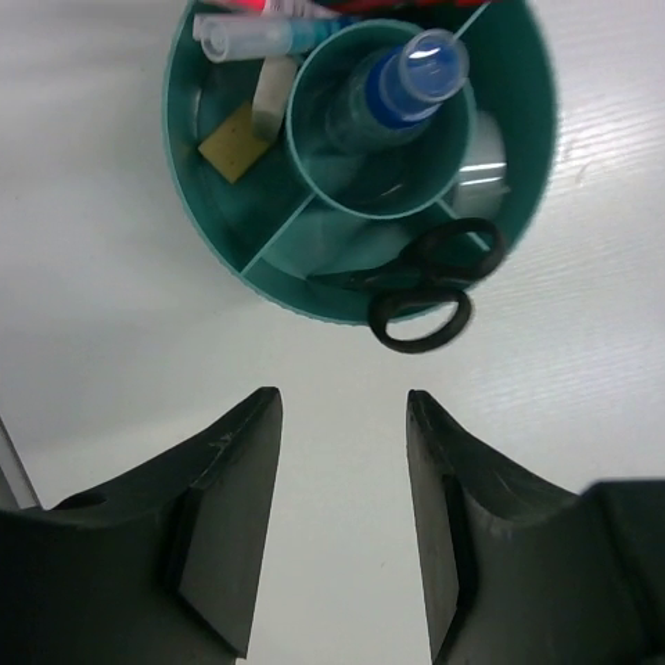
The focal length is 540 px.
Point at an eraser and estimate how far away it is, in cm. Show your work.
Position in the image: (230, 148)
Opposite edges: (221, 125), (256, 160)
Apparent span = √((256 − 221)² + (160 − 125)²) = 49 px
Physical span ≈ 2.1 cm
Distance = focal length × physical span / apparent span = 540 × 2.1 / 49 = 23.1 cm
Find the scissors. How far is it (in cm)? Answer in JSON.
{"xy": [439, 280], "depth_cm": 20.0}
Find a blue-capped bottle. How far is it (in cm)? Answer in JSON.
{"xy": [391, 97], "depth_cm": 15.6}
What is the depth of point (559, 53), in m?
0.290
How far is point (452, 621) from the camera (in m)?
0.074
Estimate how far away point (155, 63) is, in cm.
26.6
